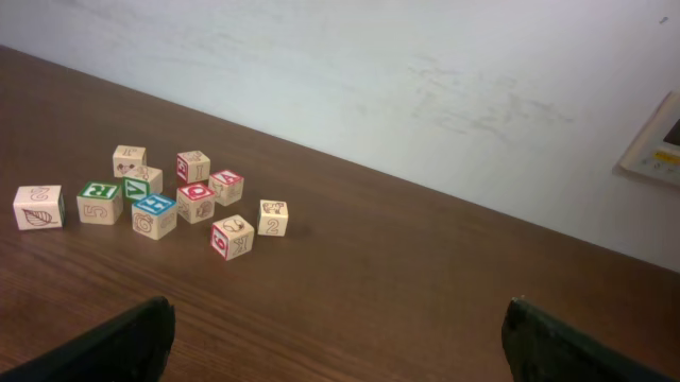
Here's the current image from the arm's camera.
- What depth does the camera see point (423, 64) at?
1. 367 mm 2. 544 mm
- 2. 544 mm
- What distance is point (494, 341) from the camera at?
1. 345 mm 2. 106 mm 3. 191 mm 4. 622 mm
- 1. 345 mm
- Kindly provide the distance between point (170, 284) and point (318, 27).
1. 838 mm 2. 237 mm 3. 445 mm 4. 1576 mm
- 3. 445 mm
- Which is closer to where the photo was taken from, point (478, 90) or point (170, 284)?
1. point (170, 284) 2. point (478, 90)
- 1. point (170, 284)
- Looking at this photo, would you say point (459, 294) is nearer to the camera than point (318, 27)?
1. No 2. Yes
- 2. Yes
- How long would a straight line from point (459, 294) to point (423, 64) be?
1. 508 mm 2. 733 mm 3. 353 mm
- 3. 353 mm
